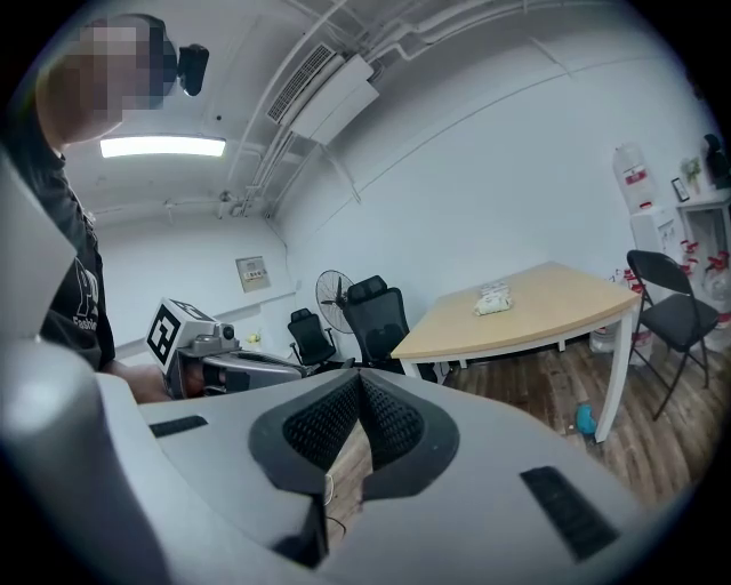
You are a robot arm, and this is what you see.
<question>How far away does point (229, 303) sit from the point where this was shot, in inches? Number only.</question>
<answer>83.8</answer>
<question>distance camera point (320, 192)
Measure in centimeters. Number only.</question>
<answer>223.8</answer>
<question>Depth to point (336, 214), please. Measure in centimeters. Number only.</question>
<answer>214.7</answer>
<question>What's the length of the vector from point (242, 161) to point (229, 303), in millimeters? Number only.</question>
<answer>2022</answer>
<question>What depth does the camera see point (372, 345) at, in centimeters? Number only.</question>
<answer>137.5</answer>
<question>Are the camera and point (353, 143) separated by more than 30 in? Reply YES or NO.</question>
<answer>YES.</answer>
